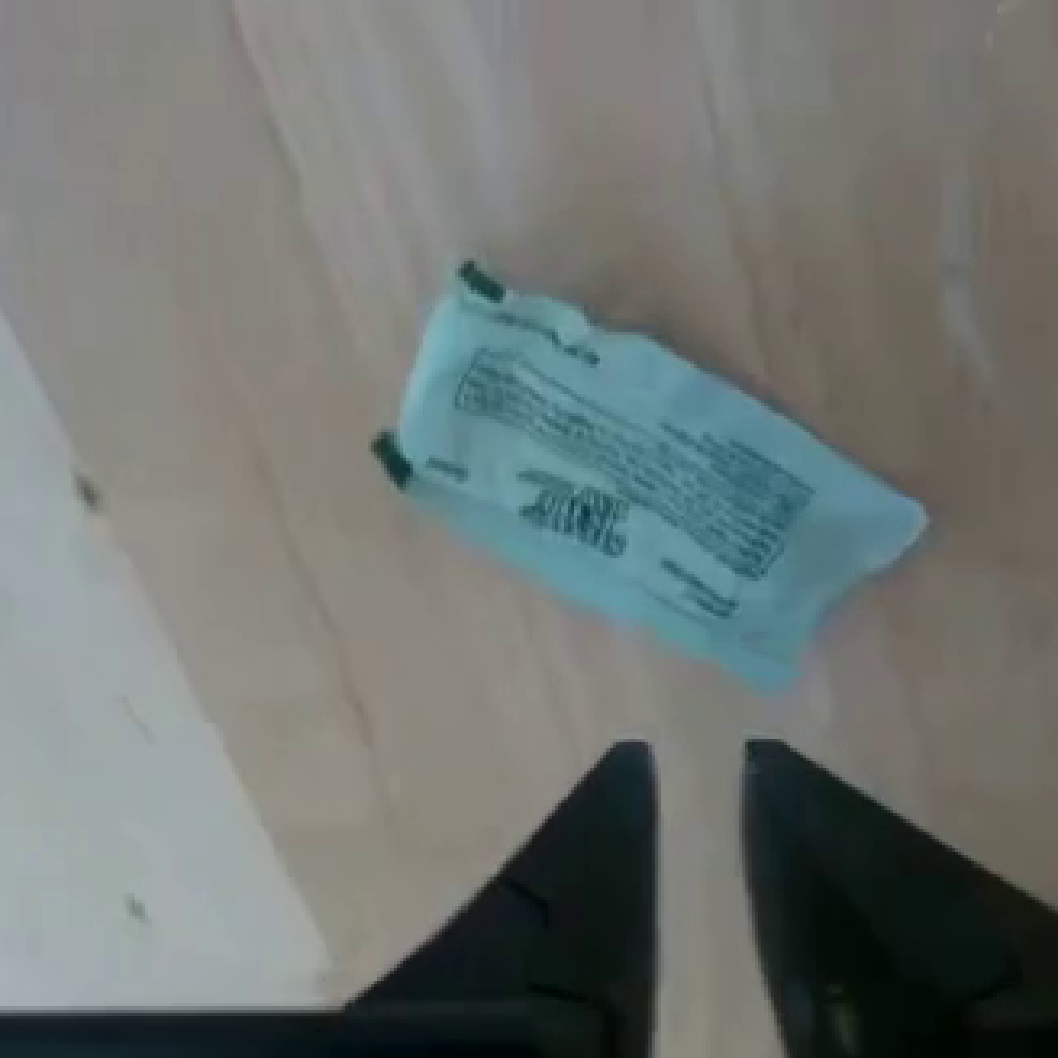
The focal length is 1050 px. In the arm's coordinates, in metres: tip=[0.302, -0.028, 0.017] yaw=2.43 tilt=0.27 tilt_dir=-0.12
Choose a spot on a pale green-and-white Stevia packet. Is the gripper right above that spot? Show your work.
Pale green-and-white Stevia packet: pixel (588, 453)
Going straight down, the gripper lands at: (721, 643)
Error right in the image: about -0.017 m
Error up in the image: about 0.024 m
Image right, in the arm's axes = (cos(yaw), sin(yaw)) = (cos(2.43), sin(2.43)) = (-0.757, 0.653)
Image up, in the arm's axes = (-sin(yaw), cos(yaw)) = (-0.653, -0.757)
Move = error right * image right + error up * image up = -0.017 * (-0.757, 0.653) + 0.024 * (-0.653, -0.757) = (-0.003, -0.029) m
Goal = tip + move = (0.302, -0.028) + (-0.003, -0.029) = (0.299, -0.057) m
Distance to move = sqrt((-0.003)^2 + (-0.029)^2) = 0.029 m
Lined up (within 0.02 m)? 0.029 >= 0.02, so no
